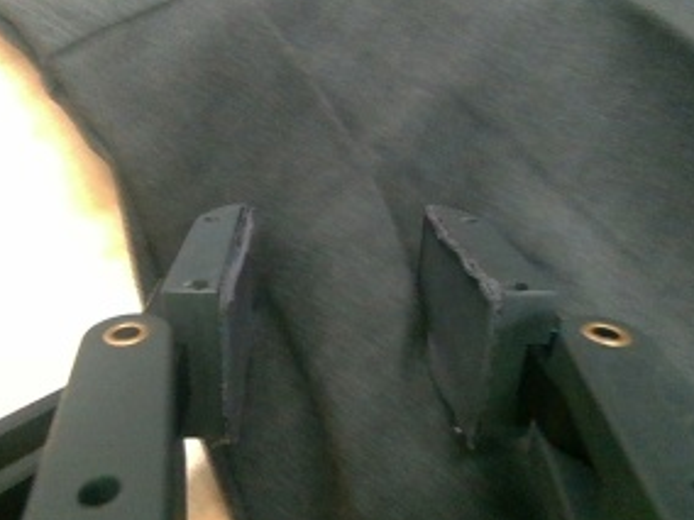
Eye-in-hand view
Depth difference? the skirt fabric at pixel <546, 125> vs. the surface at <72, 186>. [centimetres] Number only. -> 2.7
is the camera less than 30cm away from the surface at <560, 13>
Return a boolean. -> true
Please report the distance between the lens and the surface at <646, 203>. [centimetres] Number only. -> 12.8
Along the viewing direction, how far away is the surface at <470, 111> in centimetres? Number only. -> 13.5
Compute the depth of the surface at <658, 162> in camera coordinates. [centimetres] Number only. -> 13.3
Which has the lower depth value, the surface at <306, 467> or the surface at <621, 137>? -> surface at <306, 467>
